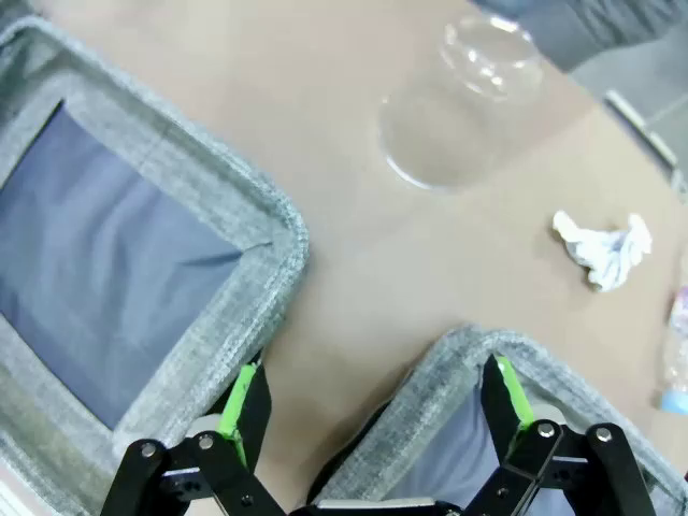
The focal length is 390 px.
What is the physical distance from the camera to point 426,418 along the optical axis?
17.8 cm

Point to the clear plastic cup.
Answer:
(457,113)

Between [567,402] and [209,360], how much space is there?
21.5 centimetres

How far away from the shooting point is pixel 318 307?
25.0cm

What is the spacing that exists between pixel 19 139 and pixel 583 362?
1.585 feet

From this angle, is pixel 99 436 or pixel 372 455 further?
pixel 99 436

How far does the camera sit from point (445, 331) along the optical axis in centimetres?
25.6

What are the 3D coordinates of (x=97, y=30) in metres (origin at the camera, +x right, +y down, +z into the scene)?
(-0.220, -0.213, 0.258)

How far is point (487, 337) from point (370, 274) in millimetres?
91

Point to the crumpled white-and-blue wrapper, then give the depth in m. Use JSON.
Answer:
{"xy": [604, 245], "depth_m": 0.254}

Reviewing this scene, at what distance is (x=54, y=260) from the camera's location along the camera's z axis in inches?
9.09

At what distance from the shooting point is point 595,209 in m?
0.280

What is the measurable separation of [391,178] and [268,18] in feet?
0.557

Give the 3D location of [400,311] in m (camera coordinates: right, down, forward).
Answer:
(0.037, 0.028, 0.255)

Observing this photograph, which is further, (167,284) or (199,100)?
(199,100)

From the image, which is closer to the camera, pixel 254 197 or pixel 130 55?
pixel 254 197

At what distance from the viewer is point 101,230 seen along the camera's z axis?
0.237 metres

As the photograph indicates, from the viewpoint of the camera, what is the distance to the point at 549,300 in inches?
10.47

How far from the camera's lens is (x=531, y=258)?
0.269 metres
